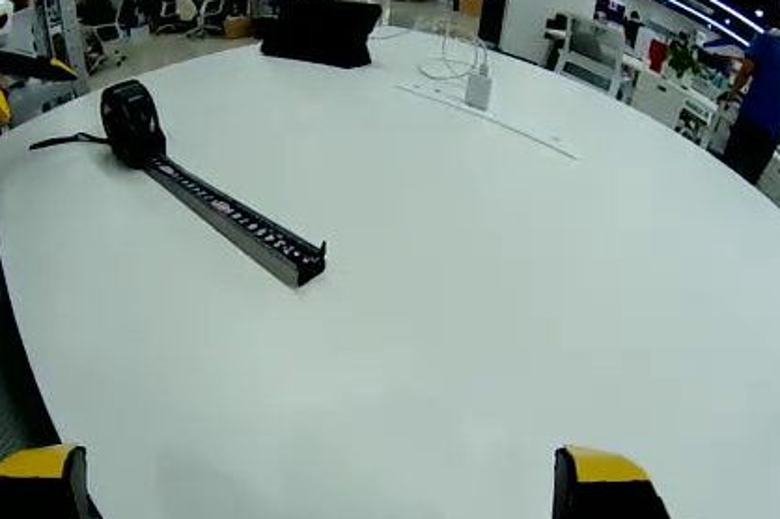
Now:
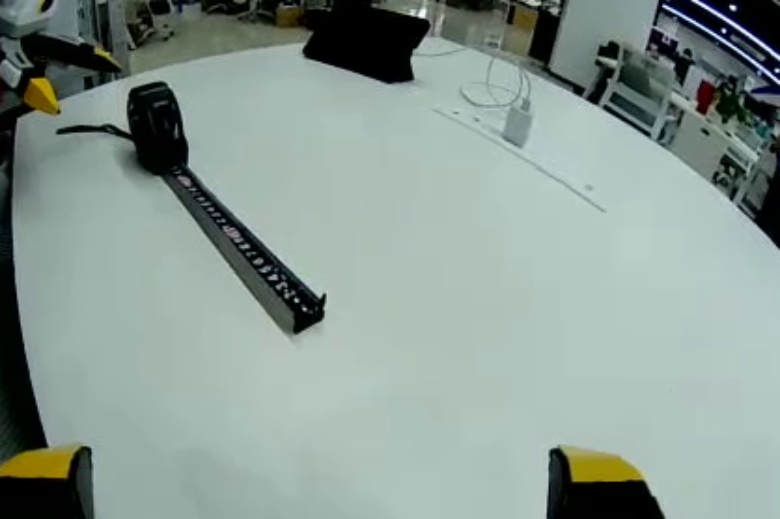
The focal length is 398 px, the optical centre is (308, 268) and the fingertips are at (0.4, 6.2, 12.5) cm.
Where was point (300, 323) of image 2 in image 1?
[303, 275]
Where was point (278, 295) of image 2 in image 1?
[278, 252]
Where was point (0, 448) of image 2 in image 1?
[7, 443]
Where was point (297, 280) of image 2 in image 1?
[295, 237]
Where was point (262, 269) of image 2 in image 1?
[257, 232]
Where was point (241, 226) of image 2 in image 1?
[230, 199]
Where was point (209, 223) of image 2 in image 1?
[197, 202]
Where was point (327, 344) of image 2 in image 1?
[331, 292]
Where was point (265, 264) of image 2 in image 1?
[260, 227]
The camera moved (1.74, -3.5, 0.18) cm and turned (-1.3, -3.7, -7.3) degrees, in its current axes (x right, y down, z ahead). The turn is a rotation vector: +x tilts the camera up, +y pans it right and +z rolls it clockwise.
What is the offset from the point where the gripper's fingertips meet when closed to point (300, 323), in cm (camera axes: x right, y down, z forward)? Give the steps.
Match in image 1: (303, 275)
Lens distortion: small
Without the rotation = (303, 275) rotated by (1.3, 3.7, 7.3) degrees = (328, 267)
Disparity in y = 267 − 323 = -56 px
Pixels from centre = 267 − 268 = -1 px
Depth = (focal length × move down − pixels from centre × move ahead) / disparity = (398 × (-3.5) − (-1) × 0.18) / (-56) = (-1393 − (-0.18)) / (-56) = -1392.82 / (-56) = 24.9 cm
Right of the camera = (x − centre x) × depth / focal length = (300 − 308) × 24.9 / 398 = -0.5 cm
Down from the camera = (y − centre y) × depth / focal length = (323 − 268) × 24.9 / 398 = 3.4 cm
Offset = (right, down, depth) − fingertips = (-0.5, 3.4, 24.9) − (0.4, 6.2, 12.5) = (-0.9, -2.8, 12.4) cm
Would closing now pinch that exact spot? no
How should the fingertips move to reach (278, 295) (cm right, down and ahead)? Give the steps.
Match in image 1: (278, 252)
Lens distortion: small
Without the rotation = (278, 252) rotated by (1.3, 3.7, 7.3) degrees = (307, 241)
Disparity in y = 241 − 295 = -54 px
Pixels from centre = 241 − 268 = -27 px
Depth = (focal length × move down − pixels from centre × move ahead) / disparity = (398 × (-3.5) − (-27) × 0.18) / (-54) = (-1393 − (-4.86)) / (-54) = -1388.14 / (-54) = 25.7 cm
Right of the camera = (x − centre x) × depth / focal length = (278 − 308) × 25.7 / 398 = -1.9 cm
Down from the camera = (y − centre y) × depth / focal length = (295 − 268) × 25.7 / 398 = 1.7 cm
Offset = (right, down, depth) − fingertips = (-1.9, 1.7, 25.7) − (0.4, 6.2, 12.5) = (-2.3, -4.5, 13.2) cm
Would closing now pinch that exact spot? no
